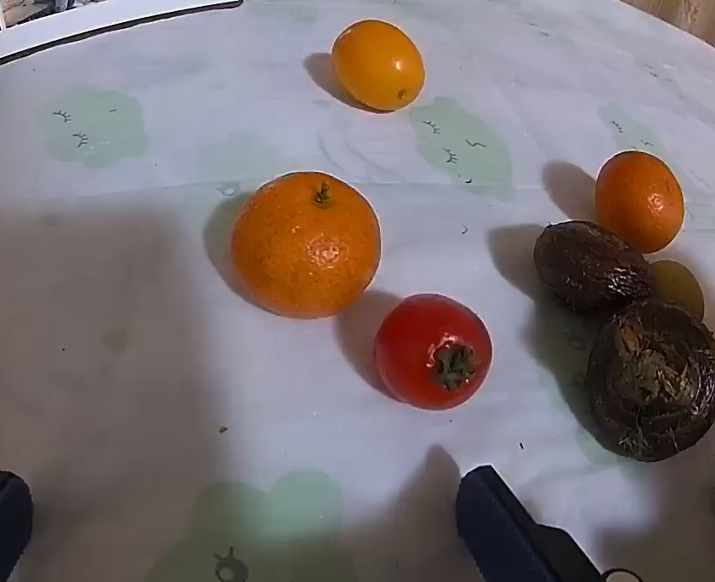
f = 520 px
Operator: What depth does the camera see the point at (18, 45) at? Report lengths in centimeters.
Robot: Its depth is about 22.8 cm.
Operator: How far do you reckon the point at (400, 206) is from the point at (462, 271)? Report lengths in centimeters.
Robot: Best guess: 3.3 cm.
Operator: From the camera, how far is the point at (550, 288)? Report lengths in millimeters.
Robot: It's about 167 mm away.
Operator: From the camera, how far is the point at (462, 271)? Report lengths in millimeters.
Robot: It's 165 mm away.
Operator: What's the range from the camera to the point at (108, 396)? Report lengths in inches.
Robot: I'd say 4.6 in.
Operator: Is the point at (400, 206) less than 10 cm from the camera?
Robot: Nope
